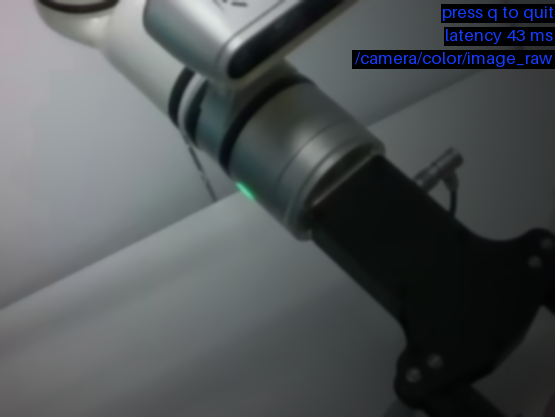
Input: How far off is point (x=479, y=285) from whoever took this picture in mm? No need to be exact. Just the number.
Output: 333
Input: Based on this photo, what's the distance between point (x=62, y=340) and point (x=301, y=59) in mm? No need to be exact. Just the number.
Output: 365
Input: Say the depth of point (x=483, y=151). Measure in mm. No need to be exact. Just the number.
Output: 742
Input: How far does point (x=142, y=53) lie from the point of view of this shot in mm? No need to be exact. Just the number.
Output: 404
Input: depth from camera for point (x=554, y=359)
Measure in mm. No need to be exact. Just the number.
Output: 454
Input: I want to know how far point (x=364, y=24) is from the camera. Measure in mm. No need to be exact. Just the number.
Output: 915
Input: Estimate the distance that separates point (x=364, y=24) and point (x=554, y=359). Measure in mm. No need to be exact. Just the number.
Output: 533
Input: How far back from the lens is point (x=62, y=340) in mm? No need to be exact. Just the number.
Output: 737
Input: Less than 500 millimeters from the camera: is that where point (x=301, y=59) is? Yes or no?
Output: No
